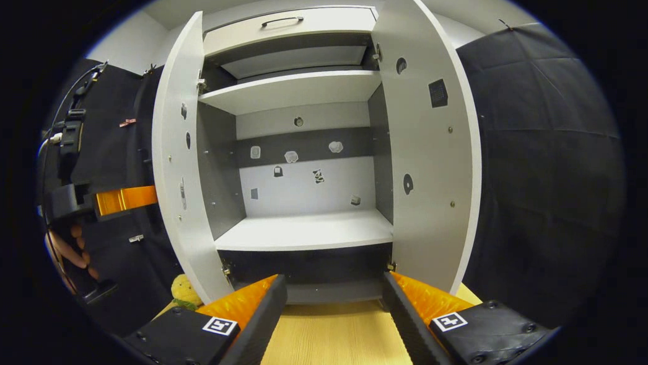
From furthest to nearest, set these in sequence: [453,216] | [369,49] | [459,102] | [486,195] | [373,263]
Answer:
[486,195], [373,263], [369,49], [453,216], [459,102]

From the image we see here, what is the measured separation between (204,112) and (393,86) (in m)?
0.494

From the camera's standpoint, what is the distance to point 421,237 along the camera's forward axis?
11.18 inches

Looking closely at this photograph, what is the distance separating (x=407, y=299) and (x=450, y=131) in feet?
0.647

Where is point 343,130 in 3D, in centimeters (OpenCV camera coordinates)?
(6.7, -20.3, 66.3)

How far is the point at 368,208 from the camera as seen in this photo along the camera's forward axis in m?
0.699

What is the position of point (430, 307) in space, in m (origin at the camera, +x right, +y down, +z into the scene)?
(0.062, 0.082, 0.081)

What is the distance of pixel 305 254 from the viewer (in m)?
0.726

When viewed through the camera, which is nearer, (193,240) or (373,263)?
(193,240)

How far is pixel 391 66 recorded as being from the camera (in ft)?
1.026

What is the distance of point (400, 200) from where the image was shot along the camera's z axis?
377 millimetres

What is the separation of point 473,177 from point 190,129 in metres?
0.548

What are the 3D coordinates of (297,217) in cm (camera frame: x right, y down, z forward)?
(-9.0, 13.5, 66.4)

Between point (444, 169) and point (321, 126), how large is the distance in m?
0.517

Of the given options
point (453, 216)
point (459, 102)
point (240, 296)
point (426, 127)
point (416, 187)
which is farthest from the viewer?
point (416, 187)

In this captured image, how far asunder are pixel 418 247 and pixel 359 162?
0.435m

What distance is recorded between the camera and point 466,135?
15.8cm

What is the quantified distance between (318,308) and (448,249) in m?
0.530

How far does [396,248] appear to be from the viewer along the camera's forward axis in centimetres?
40.8

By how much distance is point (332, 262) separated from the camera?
64.9cm

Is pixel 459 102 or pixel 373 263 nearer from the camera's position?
pixel 459 102

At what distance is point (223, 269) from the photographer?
0.464 meters
